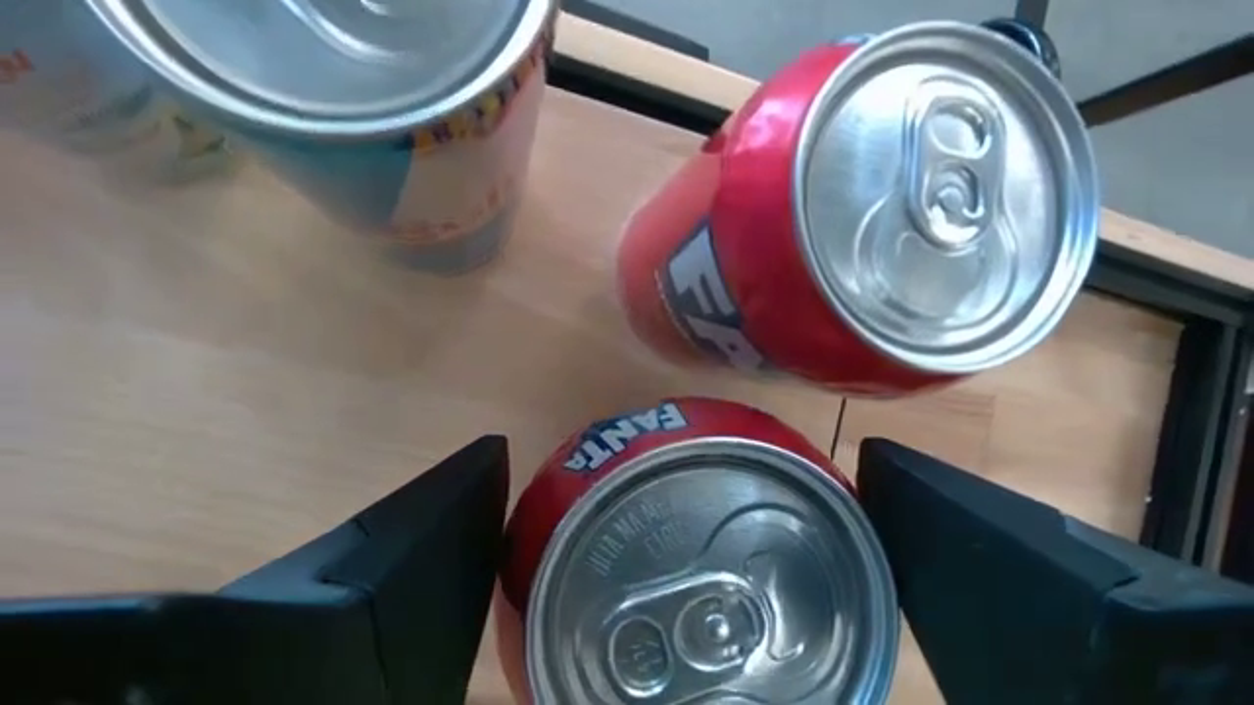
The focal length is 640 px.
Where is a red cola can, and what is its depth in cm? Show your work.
Position in the image: (698, 578)
Endpoints: (506, 551), (880, 551)
Size in the image = 880 − 506 = 374 px
True size ≈ 5.5 cm
Depth = focal length × true size / size in the image = 640 × 5.5 / 374 = 9.4 cm
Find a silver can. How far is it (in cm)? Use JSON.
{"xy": [377, 91], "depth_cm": 7.2}
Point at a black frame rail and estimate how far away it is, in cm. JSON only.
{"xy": [1200, 480], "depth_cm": 30.6}
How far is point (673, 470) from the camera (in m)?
0.09
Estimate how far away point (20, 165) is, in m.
0.18
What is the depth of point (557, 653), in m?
0.09
